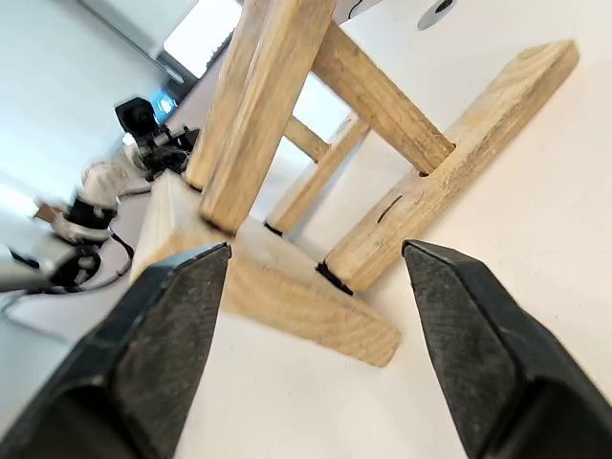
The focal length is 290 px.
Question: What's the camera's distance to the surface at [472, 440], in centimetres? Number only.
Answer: 6.4

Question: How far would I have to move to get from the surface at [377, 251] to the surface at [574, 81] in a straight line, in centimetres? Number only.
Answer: 16.7

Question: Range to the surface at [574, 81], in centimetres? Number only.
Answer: 18.4

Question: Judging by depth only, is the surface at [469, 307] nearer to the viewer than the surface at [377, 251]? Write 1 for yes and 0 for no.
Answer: 1

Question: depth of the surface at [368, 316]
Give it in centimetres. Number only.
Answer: 16.0

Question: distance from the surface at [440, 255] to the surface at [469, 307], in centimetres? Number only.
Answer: 1.9

